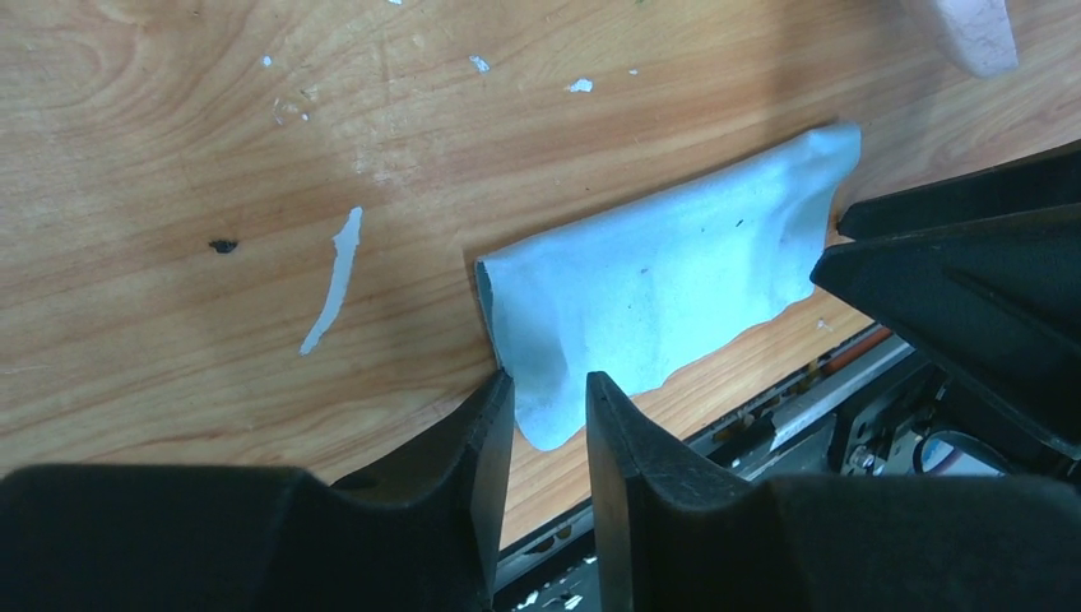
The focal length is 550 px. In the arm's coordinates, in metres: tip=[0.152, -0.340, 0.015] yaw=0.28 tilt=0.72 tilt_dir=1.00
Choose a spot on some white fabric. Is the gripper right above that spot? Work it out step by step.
White fabric: pixel (621, 293)
Spot straight below the gripper: (534, 369)
Gap right in the image ~ 0.029 m
Gap up in the image ~ 0.017 m
Image right, in the arm's axes = (cos(yaw), sin(yaw)) = (cos(0.28), sin(0.28)) = (0.961, 0.276)
Image up, in the arm's axes = (-sin(yaw), cos(yaw)) = (-0.276, 0.961)
Move = gap right * image right + gap up * image up = 0.029 * (0.961, 0.276) + 0.017 * (-0.276, 0.961) = (0.023, 0.024) m
Goal = tip + move = (0.152, -0.340) + (0.023, 0.024) = (0.175, -0.316) m
Distance to move = sqrt(0.023**2 + 0.024**2) = 0.033 m
Lined up (within 0.02 m)? 0.033 >= 0.02, so no
